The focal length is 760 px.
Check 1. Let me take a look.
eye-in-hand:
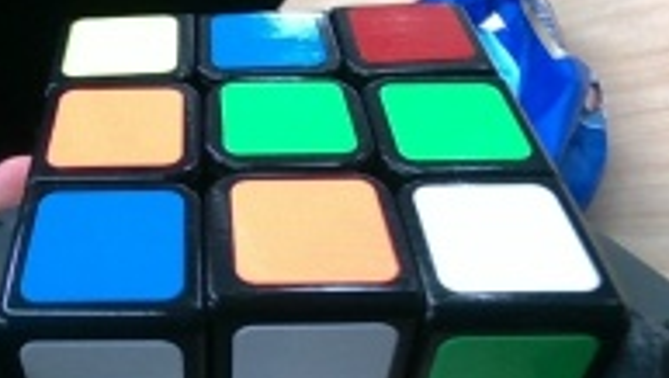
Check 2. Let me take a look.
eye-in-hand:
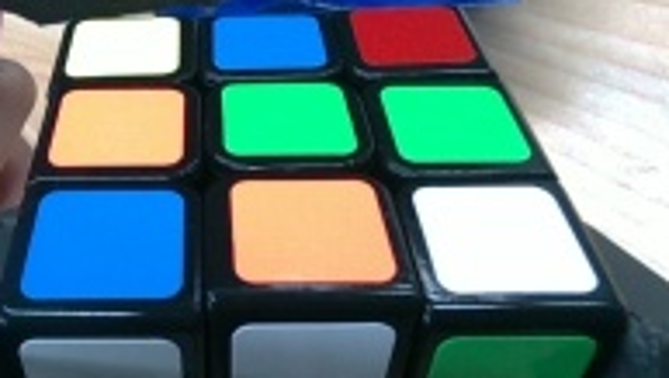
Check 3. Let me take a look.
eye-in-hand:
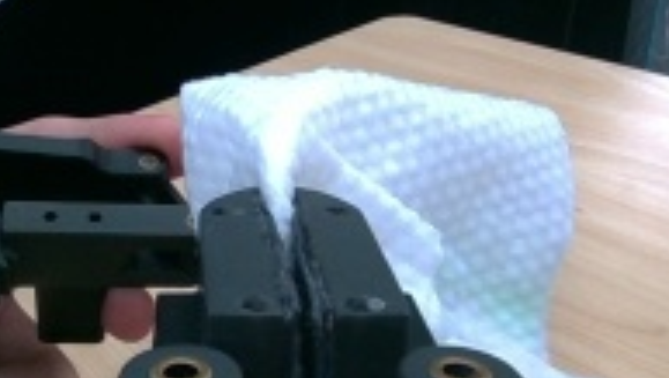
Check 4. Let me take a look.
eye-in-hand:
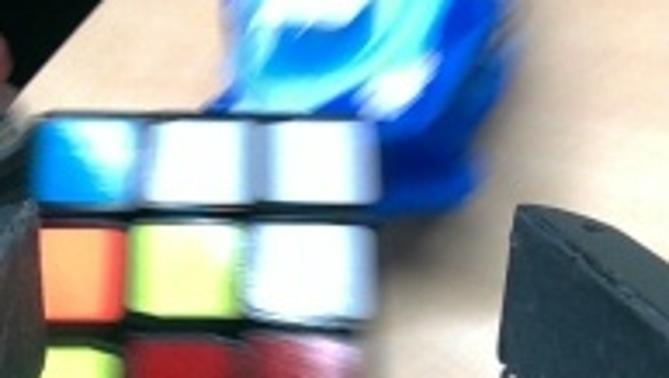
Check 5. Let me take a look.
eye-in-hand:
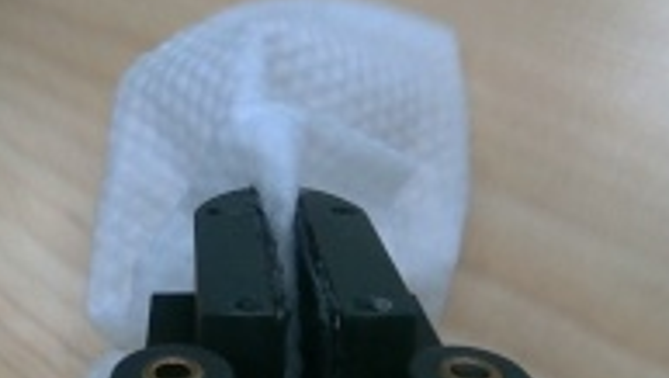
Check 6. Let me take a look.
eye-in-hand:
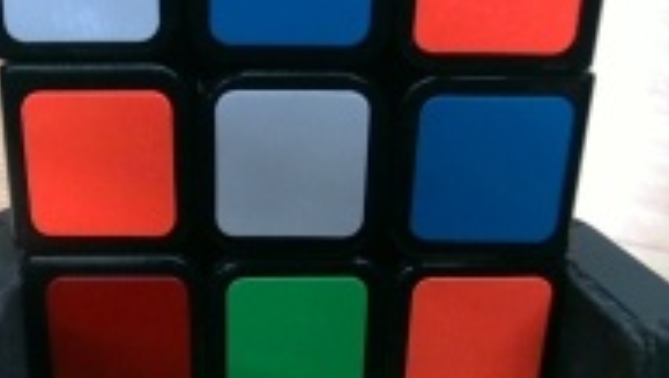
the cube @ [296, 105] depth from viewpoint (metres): 0.074
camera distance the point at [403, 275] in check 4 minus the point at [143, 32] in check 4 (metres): -0.210
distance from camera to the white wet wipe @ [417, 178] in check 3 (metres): 0.131
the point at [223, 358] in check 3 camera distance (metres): 0.069
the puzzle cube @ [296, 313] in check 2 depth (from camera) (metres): 0.069
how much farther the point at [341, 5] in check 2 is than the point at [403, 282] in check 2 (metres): 0.139
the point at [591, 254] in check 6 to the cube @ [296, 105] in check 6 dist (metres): 0.038
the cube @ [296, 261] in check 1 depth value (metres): 0.069
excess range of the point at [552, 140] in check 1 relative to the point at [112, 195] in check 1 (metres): 0.143
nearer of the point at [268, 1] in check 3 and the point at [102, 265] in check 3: point at [102, 265] in check 3
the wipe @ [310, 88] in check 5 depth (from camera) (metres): 0.135
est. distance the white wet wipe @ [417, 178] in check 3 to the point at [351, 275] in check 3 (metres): 0.051
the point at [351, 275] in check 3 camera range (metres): 0.083
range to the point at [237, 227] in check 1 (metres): 0.071
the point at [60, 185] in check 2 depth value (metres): 0.075
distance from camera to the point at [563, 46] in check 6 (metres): 0.076
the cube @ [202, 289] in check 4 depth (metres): 0.136
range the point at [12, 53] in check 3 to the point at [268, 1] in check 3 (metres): 0.526
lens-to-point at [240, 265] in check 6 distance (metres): 0.078
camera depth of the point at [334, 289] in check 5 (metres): 0.079
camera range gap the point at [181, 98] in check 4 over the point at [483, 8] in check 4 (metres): 0.151
